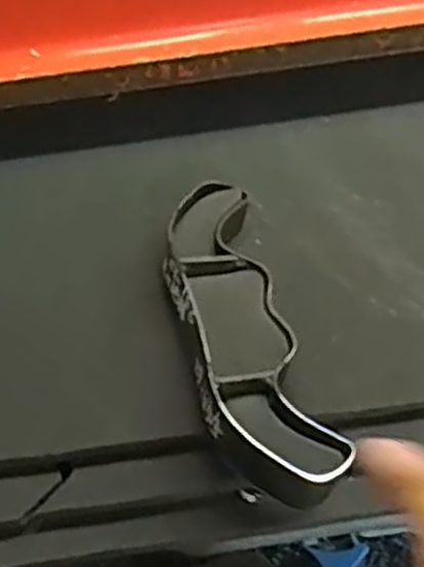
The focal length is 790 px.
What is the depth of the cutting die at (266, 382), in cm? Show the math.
Opposite edges: (184, 195), (316, 506)
Physical span ≈ 19.9 cm
Span in the image = sqrt((316 - 184)^2 + (506 - 195)^2) = 338 px
Depth = focal length * physical span / span in the image = 790 * 19.9 / 338 = 46.5 cm
